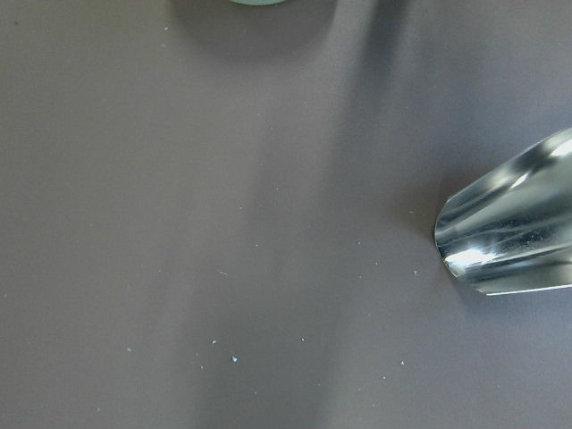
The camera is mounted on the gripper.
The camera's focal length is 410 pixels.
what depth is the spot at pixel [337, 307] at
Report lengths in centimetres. 29.7 centimetres
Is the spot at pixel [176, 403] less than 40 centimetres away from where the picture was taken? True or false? true
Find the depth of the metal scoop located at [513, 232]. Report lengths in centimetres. 27.3 centimetres
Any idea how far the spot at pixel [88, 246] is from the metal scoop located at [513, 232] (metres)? 0.307 metres
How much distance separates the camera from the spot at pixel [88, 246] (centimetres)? 32.0 centimetres
